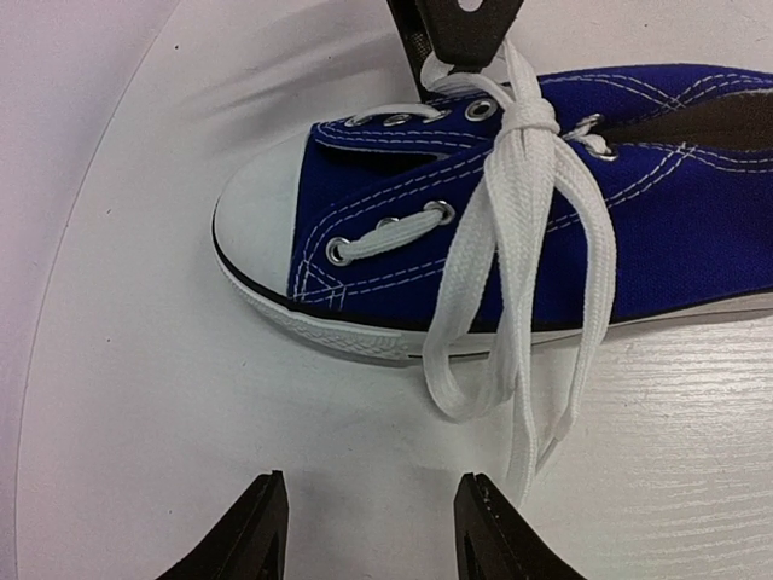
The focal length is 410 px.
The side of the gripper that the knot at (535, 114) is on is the right.
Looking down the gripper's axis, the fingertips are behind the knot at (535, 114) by 3.2 centimeters.
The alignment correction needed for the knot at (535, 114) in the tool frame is 3.7 centimeters to the right and 8.6 centimeters up.
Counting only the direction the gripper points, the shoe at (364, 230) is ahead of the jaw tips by 5.8 centimeters.
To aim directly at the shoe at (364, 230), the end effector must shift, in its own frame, up.
